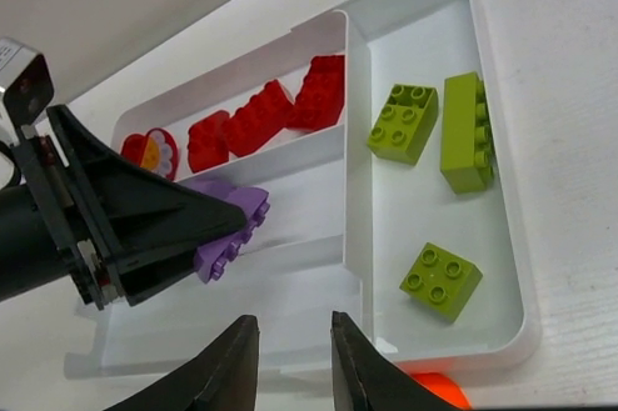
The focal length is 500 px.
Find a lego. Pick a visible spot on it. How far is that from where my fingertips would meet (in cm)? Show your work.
Where the fingertips would meet: pixel (294, 325), depth ≈ 14.9 cm
Lego: pixel (404, 125), depth ≈ 31.8 cm
Ahead = object depth − fingertip depth = 31.8 − 14.9 = 16.9 cm
Right of the fingertips ≈ 6.5 cm
Down from the fingertips ≈ -10.7 cm
Total distance = √(ahead² + right² + down²) = √(16.9² + 6.5² + (-10.7)²) = 21.0 cm
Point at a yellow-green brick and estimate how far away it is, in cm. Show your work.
Location: (466, 166)
Opposite edges: (463, 75), (468, 191)
Size in pixels = √((468 − 463)² + (191 − 75)²) = 116 px
Physical size ≈ 6.9 cm
Depth = focal length × physical size / size in pixels = 500 × 6.9 / 116 = 29.7 cm
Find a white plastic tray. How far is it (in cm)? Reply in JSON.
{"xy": [352, 219], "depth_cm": 30.3}
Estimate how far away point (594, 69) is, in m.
0.287
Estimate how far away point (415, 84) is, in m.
0.349
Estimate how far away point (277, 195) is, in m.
0.383
